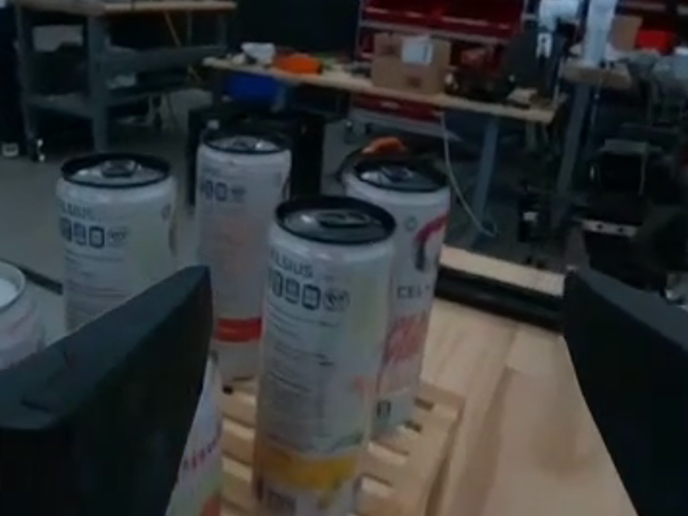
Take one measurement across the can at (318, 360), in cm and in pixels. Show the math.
Physical span ≈ 5.2 cm
Opposite edges: (264, 357), (380, 365)
Apparent span = sqrt((380 - 264)^2 + (365 - 357)^2) = 116 px
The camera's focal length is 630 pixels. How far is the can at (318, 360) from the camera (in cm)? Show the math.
Depth = focal length * physical span / apparent span = 630 * 5.2 / 116 = 28.2 cm
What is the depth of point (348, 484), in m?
0.296
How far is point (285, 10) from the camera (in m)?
4.360
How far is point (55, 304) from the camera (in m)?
2.393
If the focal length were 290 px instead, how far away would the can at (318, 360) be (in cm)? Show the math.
Depth = focal length * physical span / apparent span = 290 * 5.2 / 116 = 13.0 cm
